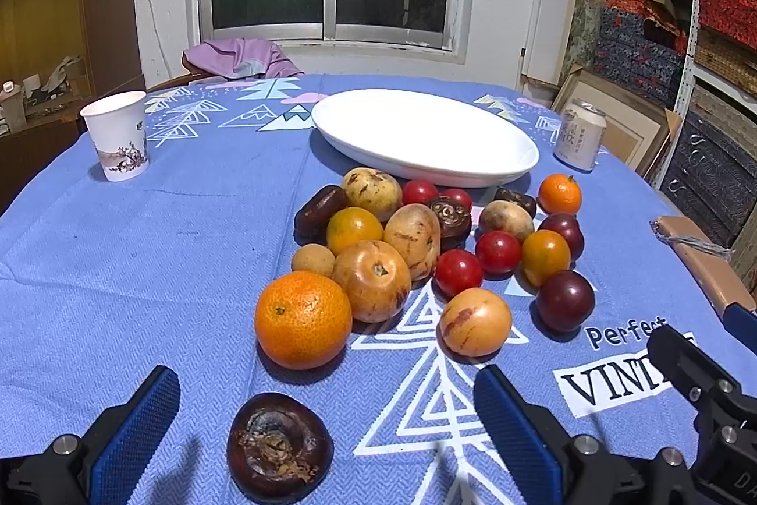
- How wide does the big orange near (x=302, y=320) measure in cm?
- roughly 4.5 cm
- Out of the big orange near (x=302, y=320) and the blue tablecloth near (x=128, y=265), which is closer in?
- the big orange
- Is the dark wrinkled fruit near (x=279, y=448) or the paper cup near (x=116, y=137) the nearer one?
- The dark wrinkled fruit.
